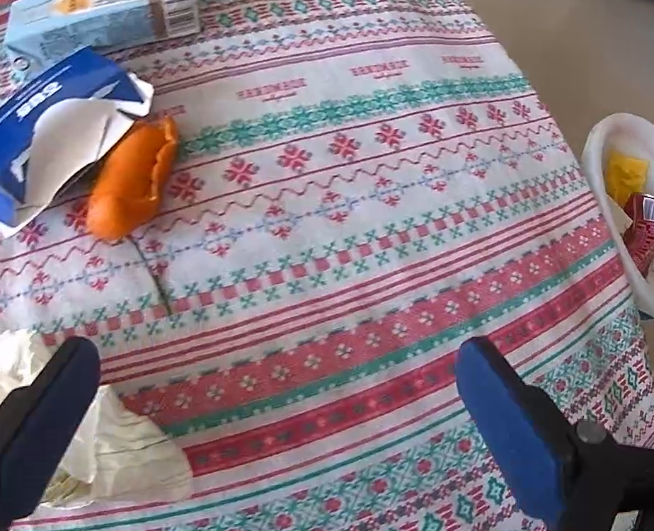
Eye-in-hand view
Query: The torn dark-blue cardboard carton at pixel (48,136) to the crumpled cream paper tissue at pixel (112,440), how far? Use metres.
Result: 0.143 m.
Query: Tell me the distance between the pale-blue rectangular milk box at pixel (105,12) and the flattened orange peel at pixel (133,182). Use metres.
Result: 0.108 m.
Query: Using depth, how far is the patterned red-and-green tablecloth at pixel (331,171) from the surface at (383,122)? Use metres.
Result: 0.048 m.
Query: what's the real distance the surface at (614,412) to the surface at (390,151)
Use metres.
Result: 0.207 m.
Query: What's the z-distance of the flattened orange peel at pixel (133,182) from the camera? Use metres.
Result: 0.182 m.
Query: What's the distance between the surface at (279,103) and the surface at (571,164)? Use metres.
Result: 0.203 m.
